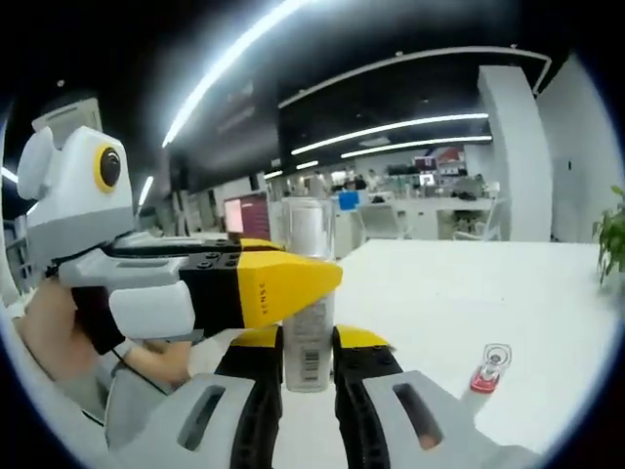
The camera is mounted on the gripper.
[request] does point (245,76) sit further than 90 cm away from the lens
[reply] No
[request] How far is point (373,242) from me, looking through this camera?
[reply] 119.9 cm
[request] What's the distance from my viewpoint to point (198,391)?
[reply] 4.5 cm
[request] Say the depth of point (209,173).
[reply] 74.8 cm
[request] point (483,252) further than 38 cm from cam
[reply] Yes
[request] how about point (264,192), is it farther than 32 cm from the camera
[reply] Yes
